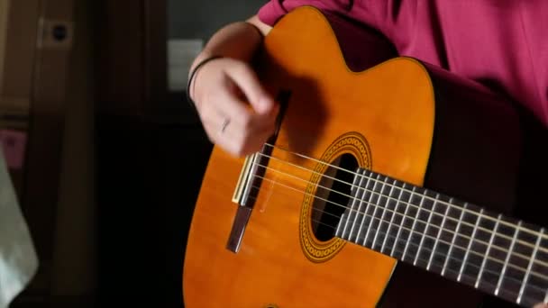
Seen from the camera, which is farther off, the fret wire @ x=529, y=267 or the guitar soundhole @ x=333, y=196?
The guitar soundhole
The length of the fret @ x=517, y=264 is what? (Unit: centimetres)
About 5.7 centimetres
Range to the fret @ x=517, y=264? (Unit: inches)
About 24.7 inches
